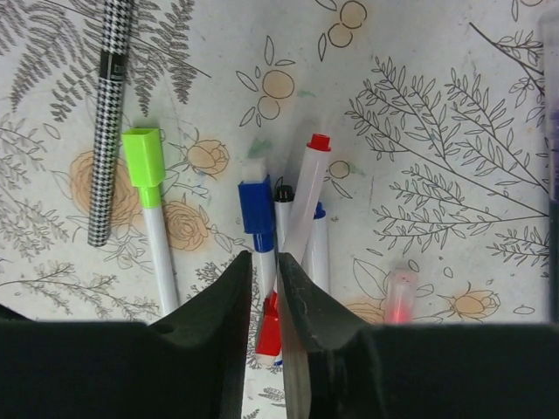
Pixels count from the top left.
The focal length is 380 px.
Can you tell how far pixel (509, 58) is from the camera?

136 mm

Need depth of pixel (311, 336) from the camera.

68 mm

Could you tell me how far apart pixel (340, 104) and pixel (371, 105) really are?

12 mm

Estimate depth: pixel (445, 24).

135 mm

